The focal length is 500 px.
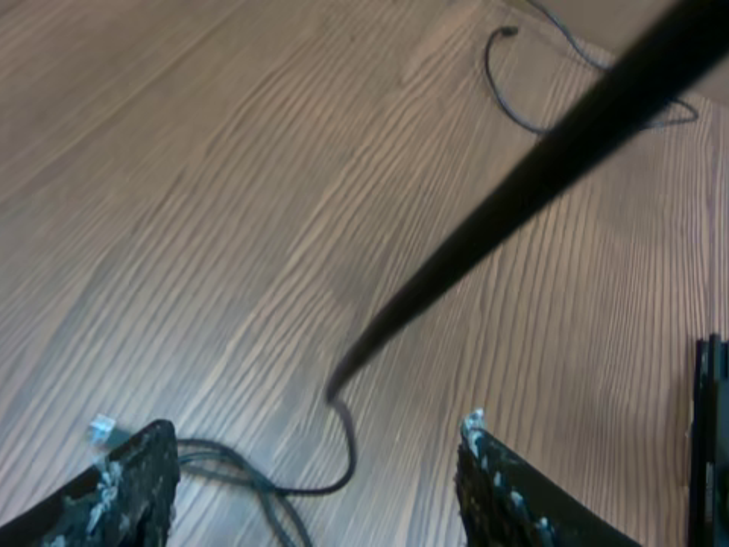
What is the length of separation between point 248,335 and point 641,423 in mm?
331

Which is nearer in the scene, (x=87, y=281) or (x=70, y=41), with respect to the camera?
(x=87, y=281)

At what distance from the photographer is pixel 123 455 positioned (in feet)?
0.238

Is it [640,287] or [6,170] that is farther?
[640,287]

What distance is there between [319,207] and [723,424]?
0.372 metres

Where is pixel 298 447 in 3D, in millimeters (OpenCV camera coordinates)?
(-46, 121, 340)

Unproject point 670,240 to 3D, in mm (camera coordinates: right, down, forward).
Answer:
(322, -34, 545)

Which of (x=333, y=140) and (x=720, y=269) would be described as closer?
(x=333, y=140)

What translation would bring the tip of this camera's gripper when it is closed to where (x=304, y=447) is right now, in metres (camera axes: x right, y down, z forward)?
(-0.034, 0.088, 0.247)

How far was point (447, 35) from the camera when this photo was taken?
629 millimetres

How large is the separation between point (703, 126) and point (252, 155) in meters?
0.589

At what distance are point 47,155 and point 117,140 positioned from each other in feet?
0.193

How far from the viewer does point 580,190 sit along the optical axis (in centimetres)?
54.7

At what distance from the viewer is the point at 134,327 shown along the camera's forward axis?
35.0cm

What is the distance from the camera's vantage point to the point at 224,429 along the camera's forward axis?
13.10 inches

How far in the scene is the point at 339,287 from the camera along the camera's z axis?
0.411 m

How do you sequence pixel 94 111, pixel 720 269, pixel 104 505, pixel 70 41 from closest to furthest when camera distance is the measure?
pixel 104 505 < pixel 94 111 < pixel 70 41 < pixel 720 269

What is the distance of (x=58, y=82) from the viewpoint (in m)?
0.441

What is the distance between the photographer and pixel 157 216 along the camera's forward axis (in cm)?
39.9

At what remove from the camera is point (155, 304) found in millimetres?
362

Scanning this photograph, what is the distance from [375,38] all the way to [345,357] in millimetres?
404

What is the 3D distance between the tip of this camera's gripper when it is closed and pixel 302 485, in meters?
0.261

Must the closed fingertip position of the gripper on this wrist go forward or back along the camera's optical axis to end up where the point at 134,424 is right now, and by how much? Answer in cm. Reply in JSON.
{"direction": "forward", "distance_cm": 22.4}

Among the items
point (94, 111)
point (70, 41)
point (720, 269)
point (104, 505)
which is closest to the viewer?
point (104, 505)

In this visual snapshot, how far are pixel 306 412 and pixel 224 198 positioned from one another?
0.198 m

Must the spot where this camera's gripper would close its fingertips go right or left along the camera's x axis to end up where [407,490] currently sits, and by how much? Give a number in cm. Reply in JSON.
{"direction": "right", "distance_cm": 3.8}

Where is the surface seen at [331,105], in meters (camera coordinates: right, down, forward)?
(-0.035, -0.175, 0.515)
